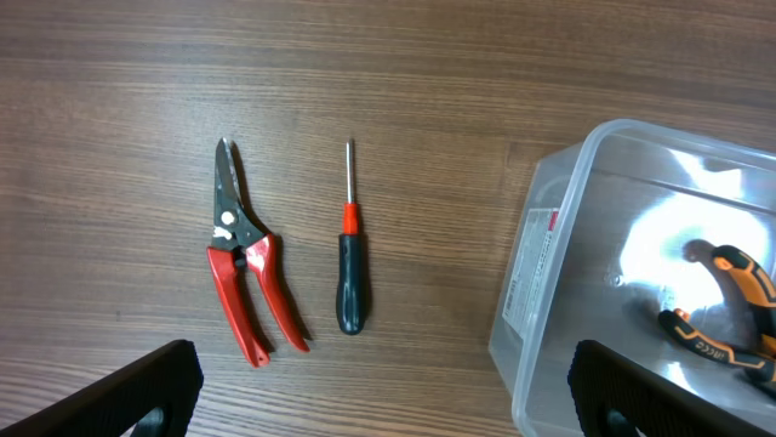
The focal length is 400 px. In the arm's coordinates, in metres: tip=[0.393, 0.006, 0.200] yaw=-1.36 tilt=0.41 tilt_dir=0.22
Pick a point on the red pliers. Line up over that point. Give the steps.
Red pliers: pixel (244, 247)
Spot straight below the gripper: (388, 250)
Error right in the image ≈ -0.107 m
Error up in the image ≈ 0.003 m
Image right, in the arm's axes = (cos(yaw), sin(yaw)) = (cos(-1.36), sin(-1.36)) = (0.209, -0.978)
Image up, in the arm's axes = (-sin(yaw), cos(yaw)) = (0.978, 0.209)
Move = error right · image right + error up · image up = -0.107 · (0.209, -0.978) + 0.003 · (0.978, 0.209) = (-0.019, 0.105) m
New position = tip + move = (0.393, 0.006) + (-0.019, 0.105) = (0.374, 0.111) m
Distance to move = √((-0.019)² + 0.105²) = 0.107 m
Lined up before moving (within 0.02 m)? 0.107 ≥ 0.02, so no
